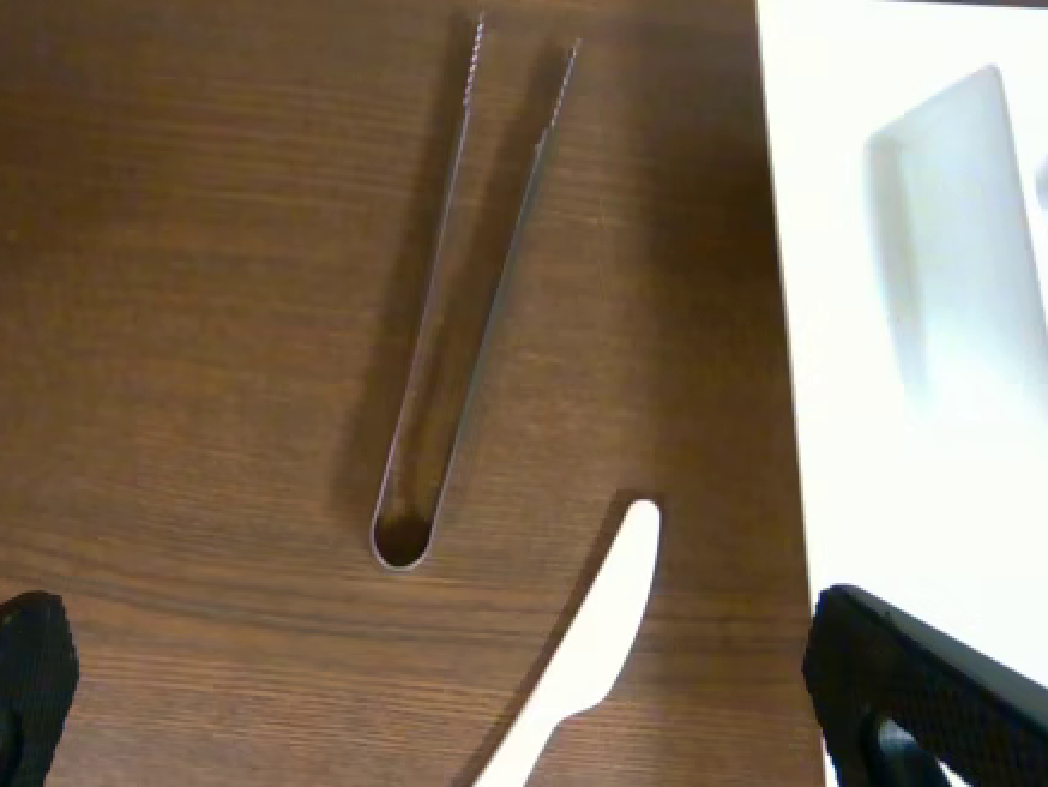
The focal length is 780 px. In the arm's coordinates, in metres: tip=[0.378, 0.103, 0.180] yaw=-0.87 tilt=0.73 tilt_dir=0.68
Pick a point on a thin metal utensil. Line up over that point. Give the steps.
Thin metal utensil: at (413, 545)
Where the gripper would land: (428, 595)
Error right in the image ≈ -0.006 m
Error up in the image ≈ 0.017 m
Image right, in the arm's axes = (cos(yaw), sin(yaw)) = (cos(-0.87), sin(-0.87)) = (0.645, -0.764)
Image up, in the arm's axes = (-sin(yaw), cos(yaw)) = (0.764, 0.645)
Move = error right × image right + error up × image up = -0.006 × (0.645, -0.764) + 0.017 × (0.764, 0.645) = (0.009, 0.016) m
New position = tip + move = (0.378, 0.103) + (0.009, 0.016) = (0.387, 0.119) m
Length of the move = √(0.009² + 0.016²) = 0.018 m
Lined up already (within 0.02 m)? 0.018 < 0.02, so yes
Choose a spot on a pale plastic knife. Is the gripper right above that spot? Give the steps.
Pale plastic knife: at (583, 665)
Where the gripper would land: (428, 595)
Error right in the image ≈ 0.055 m
Error up in the image ≈ -0.024 m
Image right, in the arm's axes = (cos(yaw), sin(yaw)) = (cos(-0.87), sin(-0.87)) = (0.645, -0.764)
Image up, in the arm's axes = (-sin(yaw), cos(yaw)) = (0.764, 0.645)
Move = error right × image right + error up × image up = 0.055 × (0.645, -0.764) + (-0.024) × (0.764, 0.645) = (0.017, -0.058) m
New position = tip + move = (0.378, 0.103) + (0.017, -0.058) = (0.395, 0.045) m
Length of the move = √(0.017² + (-0.058)²) = 0.060 m
Lined up (within 0.02 m)? 0.060 ≥ 0.02, so no
